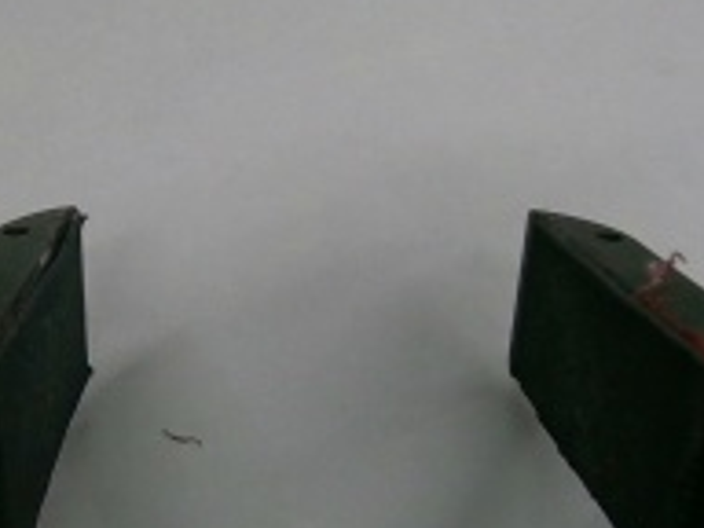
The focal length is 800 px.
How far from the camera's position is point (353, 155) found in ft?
0.429

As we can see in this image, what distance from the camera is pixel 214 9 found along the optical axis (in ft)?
0.475

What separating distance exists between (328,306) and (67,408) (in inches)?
1.60

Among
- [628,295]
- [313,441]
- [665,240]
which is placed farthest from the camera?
[665,240]

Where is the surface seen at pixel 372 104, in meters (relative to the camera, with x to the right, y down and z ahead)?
(0.003, -0.027, 0.137)

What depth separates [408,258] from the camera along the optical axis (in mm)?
122

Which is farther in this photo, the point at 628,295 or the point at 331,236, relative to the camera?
the point at 331,236

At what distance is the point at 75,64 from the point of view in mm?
135

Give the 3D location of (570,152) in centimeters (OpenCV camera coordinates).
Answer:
(3.5, -1.8, 13.5)

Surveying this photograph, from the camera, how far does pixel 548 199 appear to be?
0.130m

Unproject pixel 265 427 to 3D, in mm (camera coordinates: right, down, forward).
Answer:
(-12, 22, 107)

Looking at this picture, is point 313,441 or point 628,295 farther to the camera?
point 313,441

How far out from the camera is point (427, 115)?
0.136 metres

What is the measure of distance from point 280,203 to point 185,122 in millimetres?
23

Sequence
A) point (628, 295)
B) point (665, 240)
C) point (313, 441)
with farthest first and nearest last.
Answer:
point (665, 240), point (313, 441), point (628, 295)

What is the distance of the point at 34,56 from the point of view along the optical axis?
13.5 cm

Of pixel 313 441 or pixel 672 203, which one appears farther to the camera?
pixel 672 203

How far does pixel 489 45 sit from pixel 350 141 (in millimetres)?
34

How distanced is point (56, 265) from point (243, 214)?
0.146 ft

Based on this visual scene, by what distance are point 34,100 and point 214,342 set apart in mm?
56

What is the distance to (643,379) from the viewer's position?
7.8 cm

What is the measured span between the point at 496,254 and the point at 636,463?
0.162 ft

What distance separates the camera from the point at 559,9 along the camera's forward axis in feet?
0.498
